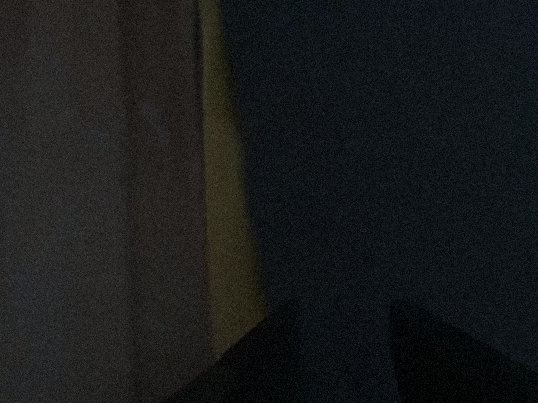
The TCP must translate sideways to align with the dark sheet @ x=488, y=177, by 5.1cm to the right.
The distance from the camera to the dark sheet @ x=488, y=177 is 15.5cm.
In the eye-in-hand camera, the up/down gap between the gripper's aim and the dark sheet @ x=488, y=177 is 2.4cm up.
